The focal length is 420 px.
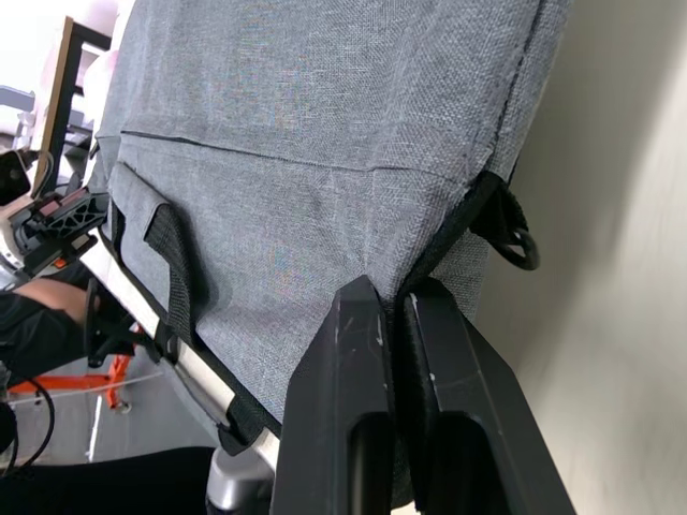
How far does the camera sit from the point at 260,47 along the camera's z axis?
0.143 m

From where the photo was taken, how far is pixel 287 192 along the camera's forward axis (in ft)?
0.416

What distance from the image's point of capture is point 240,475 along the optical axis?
0.401 meters

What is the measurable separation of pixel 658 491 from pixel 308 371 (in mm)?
93

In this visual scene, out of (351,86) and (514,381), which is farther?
(351,86)

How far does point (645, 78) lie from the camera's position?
10.4 centimetres

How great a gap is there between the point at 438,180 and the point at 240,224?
0.084 metres

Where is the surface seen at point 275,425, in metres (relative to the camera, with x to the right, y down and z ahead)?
(-0.018, 0.046, 0.112)

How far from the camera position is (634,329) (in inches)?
4.10

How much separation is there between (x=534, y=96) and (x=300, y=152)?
0.216ft

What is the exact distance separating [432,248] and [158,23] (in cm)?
23.2

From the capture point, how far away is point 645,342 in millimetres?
102

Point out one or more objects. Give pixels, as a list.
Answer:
- black ring (514,240)

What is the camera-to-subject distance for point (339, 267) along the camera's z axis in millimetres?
109

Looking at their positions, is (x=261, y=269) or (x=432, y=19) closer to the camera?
(x=432, y=19)

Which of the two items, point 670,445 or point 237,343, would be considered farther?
point 237,343

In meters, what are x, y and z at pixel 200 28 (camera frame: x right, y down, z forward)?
(-0.062, -0.097, 0.181)

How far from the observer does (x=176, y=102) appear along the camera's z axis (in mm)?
197
